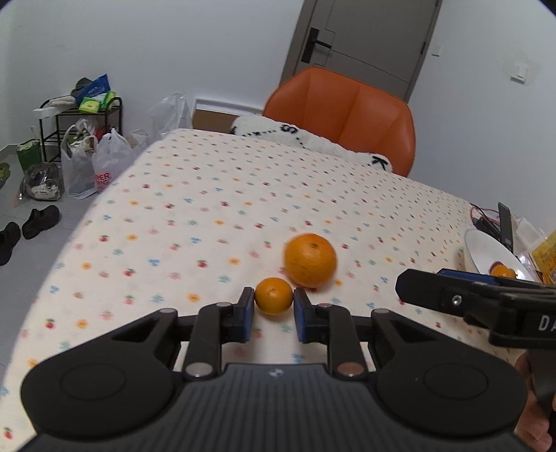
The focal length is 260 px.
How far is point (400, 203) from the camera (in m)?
0.385
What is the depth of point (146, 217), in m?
0.214
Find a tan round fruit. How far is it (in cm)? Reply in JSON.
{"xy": [309, 256], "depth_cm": 18.5}
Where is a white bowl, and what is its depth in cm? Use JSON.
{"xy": [483, 250], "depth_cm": 30.2}
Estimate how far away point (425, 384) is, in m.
0.047
